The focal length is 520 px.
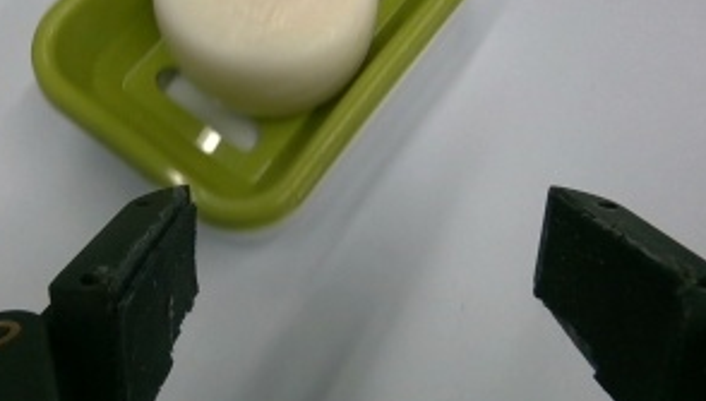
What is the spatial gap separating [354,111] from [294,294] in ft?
0.205

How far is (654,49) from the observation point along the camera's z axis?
200mm

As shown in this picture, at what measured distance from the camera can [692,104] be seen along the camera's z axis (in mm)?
196

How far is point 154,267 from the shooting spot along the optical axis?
0.246 ft

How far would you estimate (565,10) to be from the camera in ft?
0.661

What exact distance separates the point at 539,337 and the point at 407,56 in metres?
0.099

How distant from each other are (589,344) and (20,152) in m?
0.177

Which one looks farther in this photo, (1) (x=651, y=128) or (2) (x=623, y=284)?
(1) (x=651, y=128)

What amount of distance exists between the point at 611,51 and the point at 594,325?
14.8 cm

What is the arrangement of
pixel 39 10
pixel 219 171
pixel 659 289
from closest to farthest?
pixel 659 289 → pixel 219 171 → pixel 39 10

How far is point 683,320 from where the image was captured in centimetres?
6.9

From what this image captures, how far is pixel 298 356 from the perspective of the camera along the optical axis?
16.4 cm

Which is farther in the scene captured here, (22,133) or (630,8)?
(630,8)

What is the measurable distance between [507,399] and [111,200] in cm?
14.3

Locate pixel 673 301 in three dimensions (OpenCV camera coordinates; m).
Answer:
(0.041, 0.013, 0.070)

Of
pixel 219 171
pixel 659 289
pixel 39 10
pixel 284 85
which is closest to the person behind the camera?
pixel 659 289

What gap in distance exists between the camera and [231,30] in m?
0.139

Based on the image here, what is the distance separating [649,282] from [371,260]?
0.106 meters

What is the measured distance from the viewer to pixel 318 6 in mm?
142

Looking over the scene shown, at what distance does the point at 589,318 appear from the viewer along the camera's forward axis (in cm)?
8.6

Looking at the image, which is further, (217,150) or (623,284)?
(217,150)

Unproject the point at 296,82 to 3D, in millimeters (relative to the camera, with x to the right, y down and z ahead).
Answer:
(-16, -33, 145)

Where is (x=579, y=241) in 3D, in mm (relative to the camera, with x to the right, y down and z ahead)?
(37, 7, 88)
